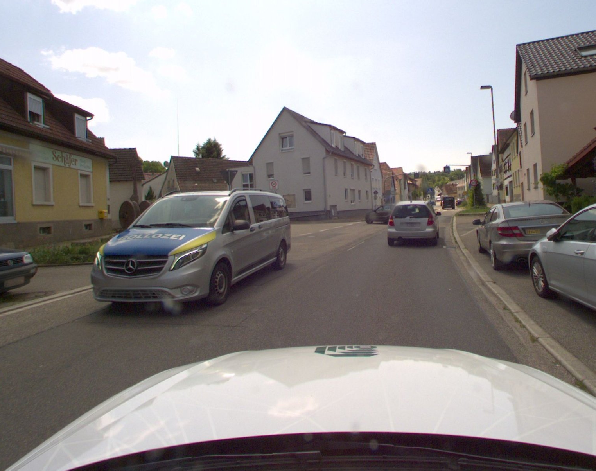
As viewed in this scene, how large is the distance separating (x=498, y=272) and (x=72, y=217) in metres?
20.0

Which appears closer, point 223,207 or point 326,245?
point 223,207

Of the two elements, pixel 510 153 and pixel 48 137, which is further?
pixel 510 153

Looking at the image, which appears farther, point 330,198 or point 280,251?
point 330,198

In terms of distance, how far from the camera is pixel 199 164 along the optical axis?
59.4 metres

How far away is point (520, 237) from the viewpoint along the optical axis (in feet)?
23.1

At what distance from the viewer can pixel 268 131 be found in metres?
38.8

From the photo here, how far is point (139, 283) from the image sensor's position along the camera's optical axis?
6387mm

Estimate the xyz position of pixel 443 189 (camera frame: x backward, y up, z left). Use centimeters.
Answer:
(-4980, 619, -2008)

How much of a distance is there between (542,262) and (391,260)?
195 inches

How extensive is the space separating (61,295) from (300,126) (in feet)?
105

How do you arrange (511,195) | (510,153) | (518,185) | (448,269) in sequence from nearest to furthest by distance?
1. (448,269)
2. (518,185)
3. (510,153)
4. (511,195)

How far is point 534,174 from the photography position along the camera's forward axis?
1936cm

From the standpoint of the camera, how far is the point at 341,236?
1761 centimetres

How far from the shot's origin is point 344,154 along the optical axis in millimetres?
39212

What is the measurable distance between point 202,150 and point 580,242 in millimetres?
76621

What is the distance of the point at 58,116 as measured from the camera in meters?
20.6

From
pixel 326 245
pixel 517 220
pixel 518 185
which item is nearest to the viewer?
pixel 517 220

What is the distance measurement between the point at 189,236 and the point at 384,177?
204 feet

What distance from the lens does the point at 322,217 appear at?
1434 inches

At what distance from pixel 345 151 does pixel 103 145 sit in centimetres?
2418

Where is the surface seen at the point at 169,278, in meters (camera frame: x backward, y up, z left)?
(-6.17, -0.62, 1.92)

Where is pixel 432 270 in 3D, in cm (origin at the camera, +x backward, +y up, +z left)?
(-835, -79, -305)
